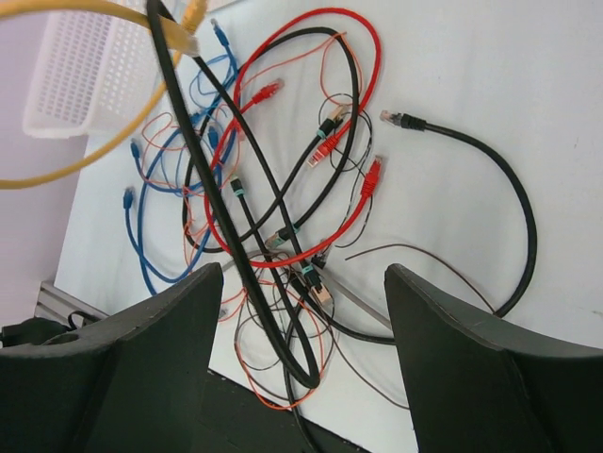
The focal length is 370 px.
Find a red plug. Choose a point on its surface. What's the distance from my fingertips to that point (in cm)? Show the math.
Where the fingertips would meet: at (302, 270), depth ≈ 14.9 cm
Red plug: at (373, 175), depth ≈ 35.9 cm
Ahead = object depth − fingertip depth = 35.9 − 14.9 = 21.0 cm
Right of the fingertips ≈ 6.7 cm
Down from the fingertips ≈ -6.9 cm
Distance = √(ahead² + right² + down²) = √(21.0² + 6.7² + (-6.9)²) = 23.1 cm
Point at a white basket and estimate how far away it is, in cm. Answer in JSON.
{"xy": [89, 51], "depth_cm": 71.0}
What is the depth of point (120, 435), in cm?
7.1
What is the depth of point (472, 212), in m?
0.312
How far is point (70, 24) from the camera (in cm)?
68.3
